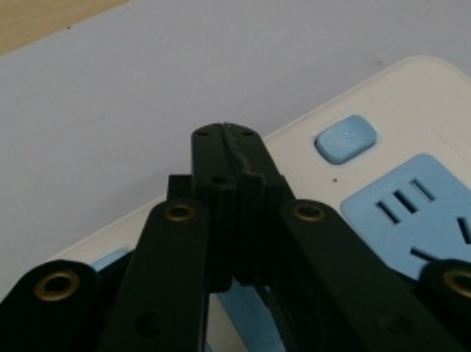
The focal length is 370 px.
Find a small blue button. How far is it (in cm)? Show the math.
Position in the image: (346, 139)
Edges: (321, 156), (368, 124)
Size in the image = sqrt((368 - 321)^2 + (156 - 124)^2) = 57 px
Real size ≈ 1.9 cm
Distance = focal length * real size / size in the image = 370 * 1.9 / 57 = 12.3 cm
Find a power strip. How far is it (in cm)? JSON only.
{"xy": [415, 153], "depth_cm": 11.3}
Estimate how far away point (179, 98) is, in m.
0.176
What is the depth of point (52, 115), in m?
0.182
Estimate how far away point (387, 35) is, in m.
0.177
